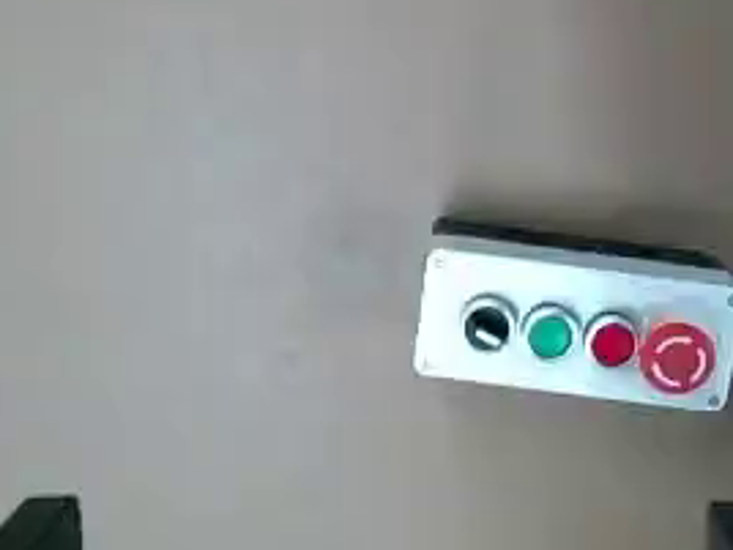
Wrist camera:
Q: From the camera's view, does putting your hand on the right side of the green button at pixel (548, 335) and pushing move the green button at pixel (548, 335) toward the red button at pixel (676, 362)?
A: no
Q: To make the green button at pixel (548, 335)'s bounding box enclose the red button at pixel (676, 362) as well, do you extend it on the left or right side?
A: right
